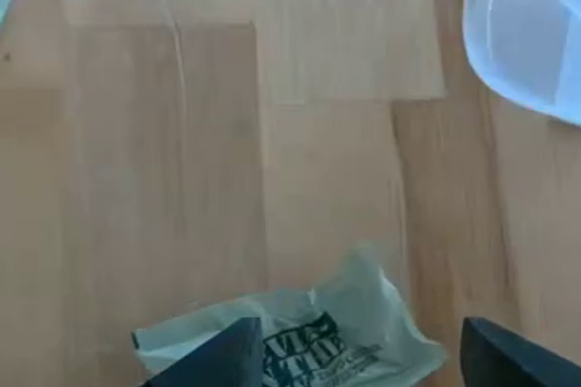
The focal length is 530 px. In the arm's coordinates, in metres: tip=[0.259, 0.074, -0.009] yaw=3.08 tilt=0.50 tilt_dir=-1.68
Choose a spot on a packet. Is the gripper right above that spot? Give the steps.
Packet: pixel (350, 353)
Going straight down, the gripper lands at: (373, 345)
Error right in the image ≈ -0.005 m
Error up in the image ≈ -0.001 m
Image right, in the arm's axes = (cos(yaw), sin(yaw)) = (cos(3.08), sin(3.08)) = (-0.998, 0.062)
Image up, in the arm's axes = (-sin(yaw), cos(yaw)) = (-0.062, -0.998)
Move = error right × image right + error up × image up = -0.005 × (-0.998, 0.062) + (-0.001) × (-0.062, -0.998) = (0.005, 0.001) m
Target = tip + move = (0.259, 0.074) + (0.005, 0.001) = (0.264, 0.075) m
Length of the move = √(0.005² + 0.001²) = 0.005 m
Lined up (within 0.02 m)? 0.005 < 0.02, so yes
